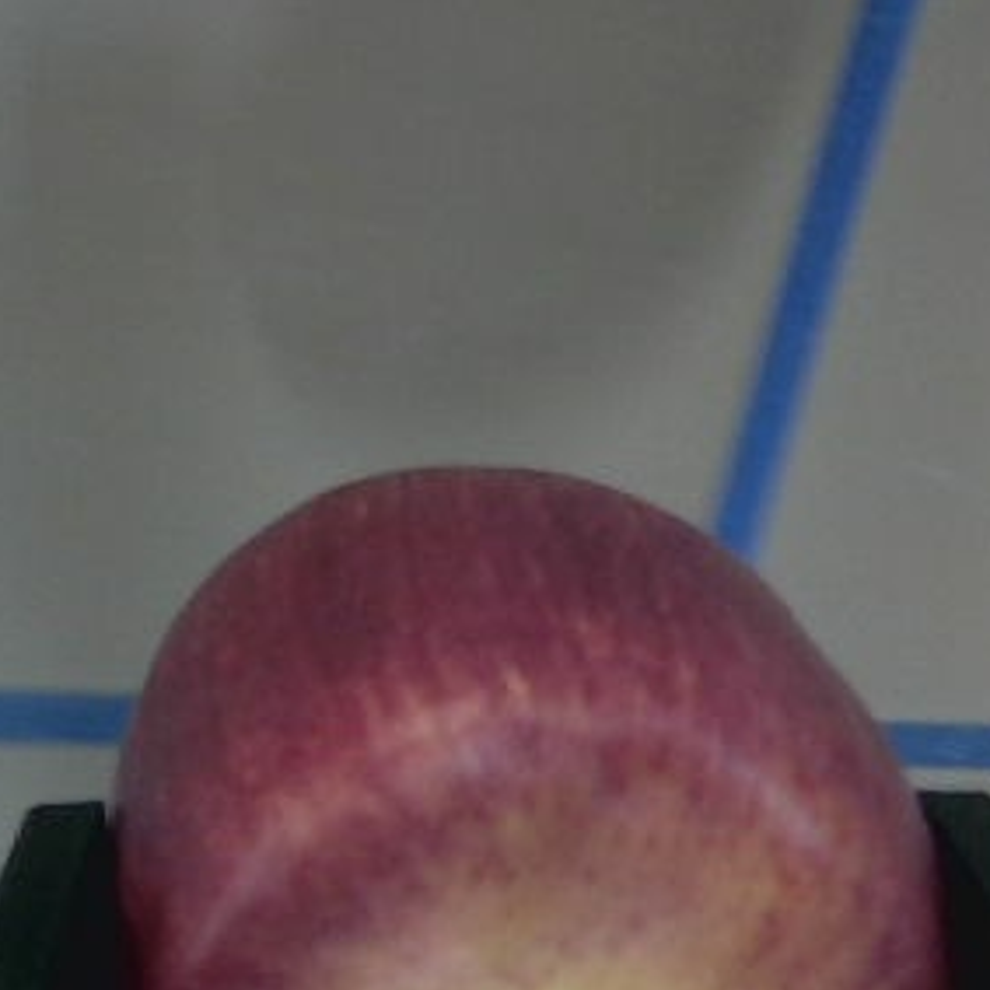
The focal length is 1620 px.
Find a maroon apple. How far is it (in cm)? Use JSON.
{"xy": [512, 809], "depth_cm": 12.4}
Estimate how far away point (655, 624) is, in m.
0.136
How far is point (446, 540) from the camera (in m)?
0.145
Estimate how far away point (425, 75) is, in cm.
24.4
